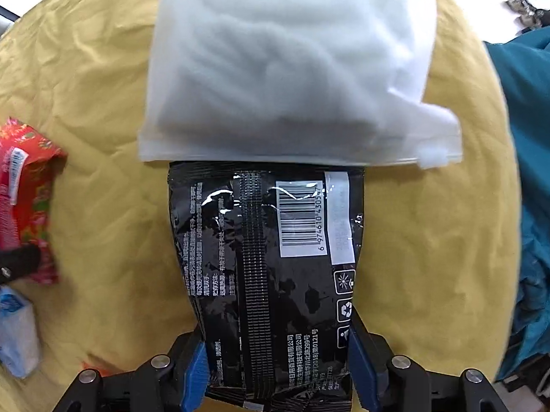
Query: How wide is the black packet where the fingers would close on it?
Options: 6.1 centimeters | 2.8 centimeters
Result: 6.1 centimeters
Query: What depth would a depth sensor at the camera report for the black packet?
Options: 8.9 centimeters | 17.3 centimeters | 4.6 centimeters
Result: 8.9 centimeters
